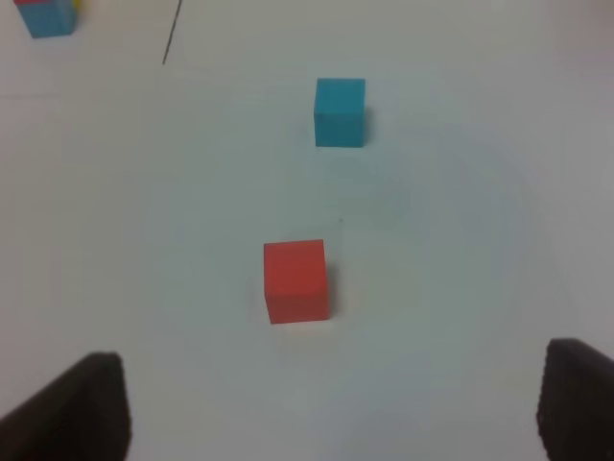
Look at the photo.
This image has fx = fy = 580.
### Is the template farther from the left or right edge of the photo?
right

### Would it be false to say the template is to the right of the red cube near (295, 280) from the camera's view?
yes

### Comparing closeness to the camera, which of these claims is accurate: the template is nearer or the red cube near (295, 280) is nearer?
the red cube is nearer

